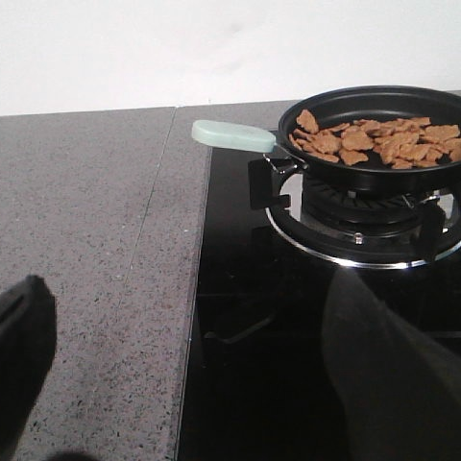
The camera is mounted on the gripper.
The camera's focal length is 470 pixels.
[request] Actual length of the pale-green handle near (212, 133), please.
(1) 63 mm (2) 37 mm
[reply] (1) 63 mm
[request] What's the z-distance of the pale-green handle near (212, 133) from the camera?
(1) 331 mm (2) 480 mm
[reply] (1) 331 mm
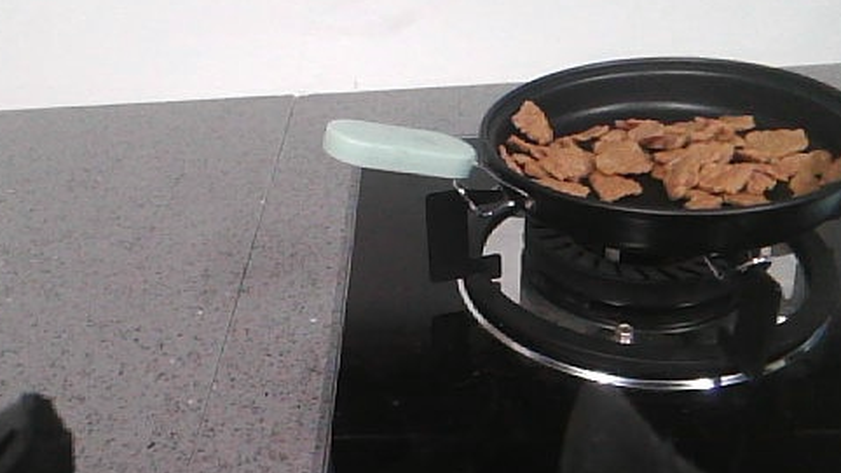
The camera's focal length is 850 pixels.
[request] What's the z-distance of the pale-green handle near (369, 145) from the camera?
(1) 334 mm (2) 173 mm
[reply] (1) 334 mm
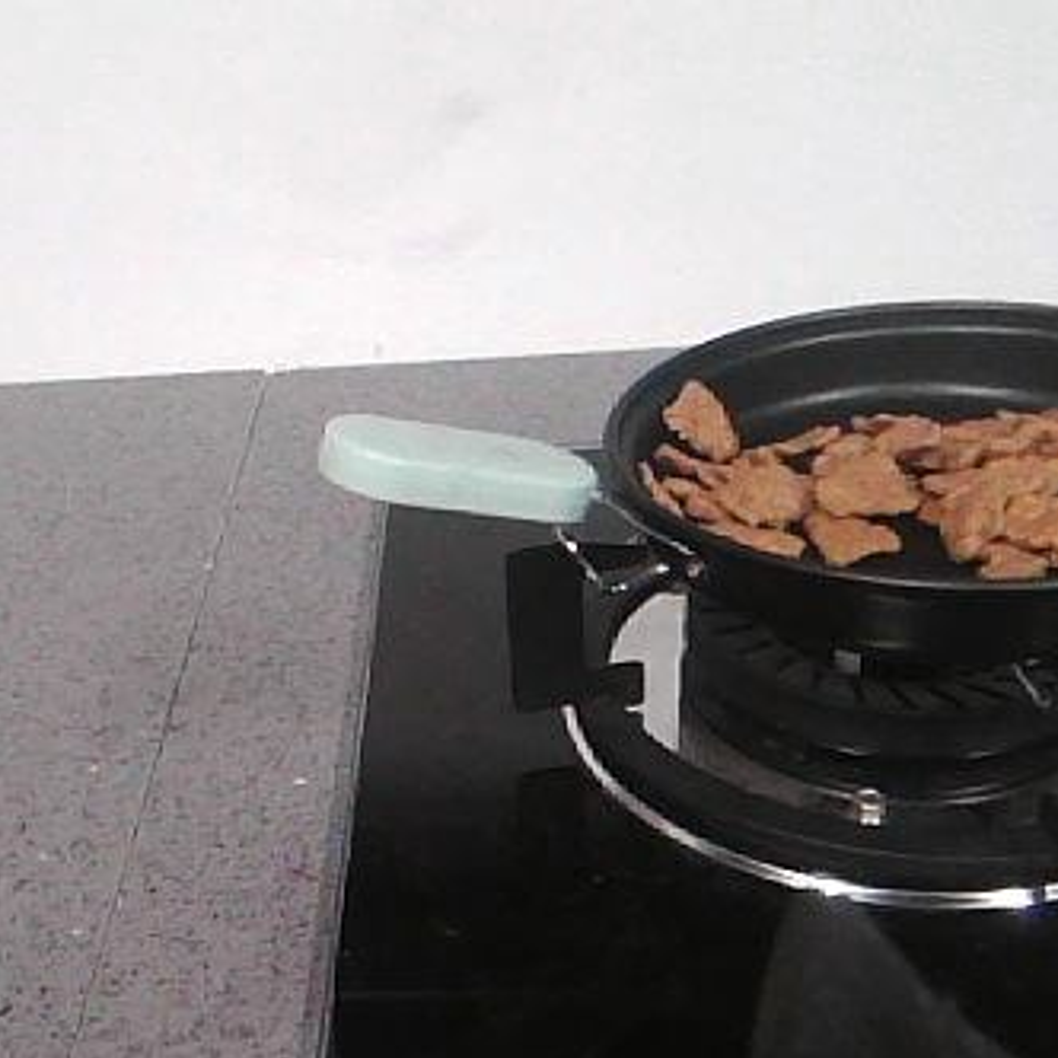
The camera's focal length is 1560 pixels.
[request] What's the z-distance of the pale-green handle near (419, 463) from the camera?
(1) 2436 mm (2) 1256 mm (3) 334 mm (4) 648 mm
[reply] (3) 334 mm
